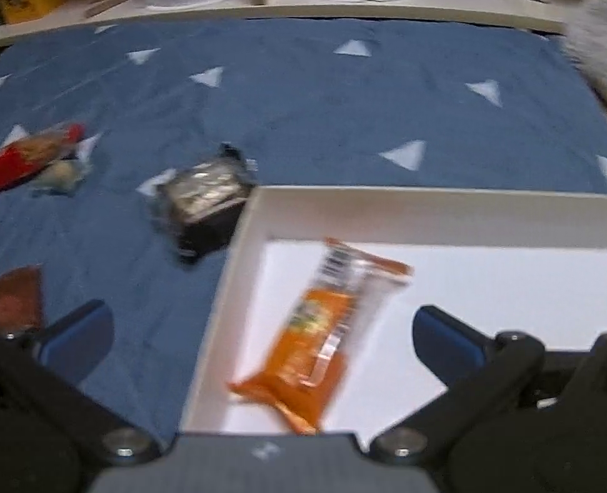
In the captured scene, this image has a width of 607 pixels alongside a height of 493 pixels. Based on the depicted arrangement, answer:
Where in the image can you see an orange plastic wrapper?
(316, 339)

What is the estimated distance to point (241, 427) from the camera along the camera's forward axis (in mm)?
262

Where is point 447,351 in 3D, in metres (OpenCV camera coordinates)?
(0.037, 0.027, 0.111)

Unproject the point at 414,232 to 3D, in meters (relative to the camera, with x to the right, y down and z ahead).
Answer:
(0.080, -0.010, 0.331)

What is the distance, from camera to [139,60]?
1.634ft

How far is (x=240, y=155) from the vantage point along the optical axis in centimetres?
36.8

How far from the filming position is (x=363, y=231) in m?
0.34

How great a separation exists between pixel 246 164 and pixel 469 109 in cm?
22.3

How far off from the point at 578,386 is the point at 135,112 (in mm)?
460

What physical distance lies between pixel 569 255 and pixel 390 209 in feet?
0.50

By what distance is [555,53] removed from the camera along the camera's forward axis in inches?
18.29

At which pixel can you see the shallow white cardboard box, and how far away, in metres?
(453, 214), 0.317 metres

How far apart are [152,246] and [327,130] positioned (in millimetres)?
187

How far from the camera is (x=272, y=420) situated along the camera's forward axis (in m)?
0.26

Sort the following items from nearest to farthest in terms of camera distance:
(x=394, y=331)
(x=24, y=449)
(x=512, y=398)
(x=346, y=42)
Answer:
(x=24, y=449)
(x=512, y=398)
(x=394, y=331)
(x=346, y=42)

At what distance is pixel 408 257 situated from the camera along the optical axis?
332 millimetres

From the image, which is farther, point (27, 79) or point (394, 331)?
point (27, 79)

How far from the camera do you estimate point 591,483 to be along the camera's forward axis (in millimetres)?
46

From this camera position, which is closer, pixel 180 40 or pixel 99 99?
pixel 99 99
